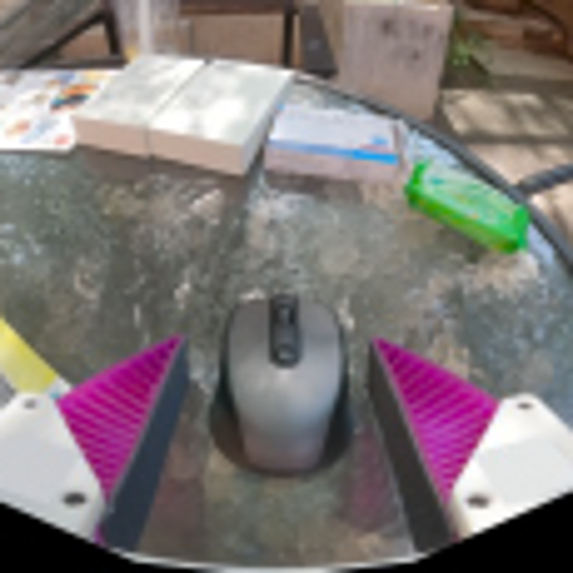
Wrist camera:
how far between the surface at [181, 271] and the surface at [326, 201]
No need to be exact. It comes to 11 centimetres.
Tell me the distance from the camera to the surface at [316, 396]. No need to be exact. It's roughly 18 centimetres from the lens.
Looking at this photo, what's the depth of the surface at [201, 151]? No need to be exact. 30 centimetres, roughly.
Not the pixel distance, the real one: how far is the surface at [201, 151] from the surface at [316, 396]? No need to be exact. 20 centimetres
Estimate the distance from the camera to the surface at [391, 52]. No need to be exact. 140 centimetres from the camera.
